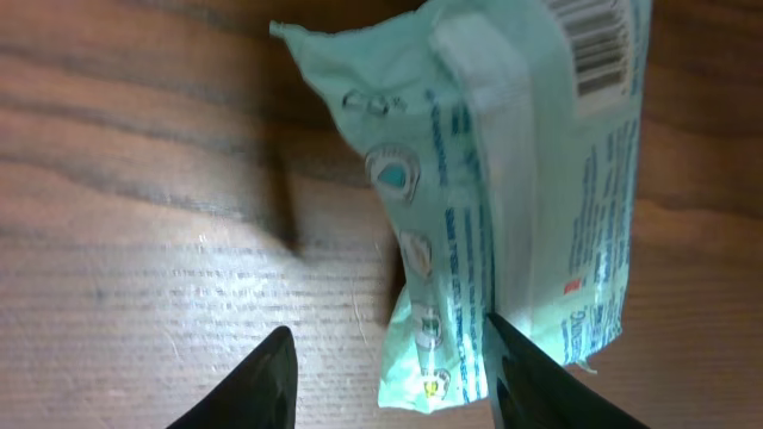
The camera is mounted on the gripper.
How far would the fingers have to move in a straight line to touch the teal packet @ [481, 91]?
Answer: 65 millimetres
